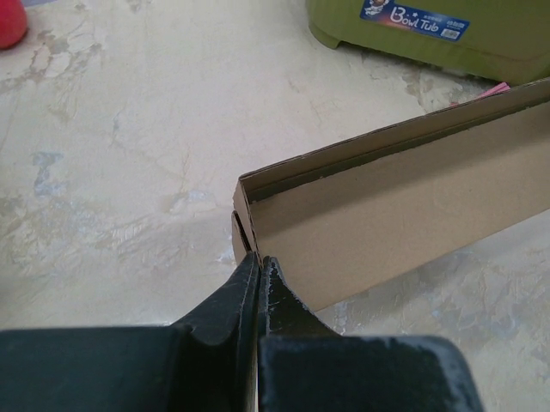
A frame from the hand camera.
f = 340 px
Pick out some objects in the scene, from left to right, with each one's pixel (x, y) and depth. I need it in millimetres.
green plastic tub: [502, 40], 376 mm
pink plastic object: [502, 87], 426 mm

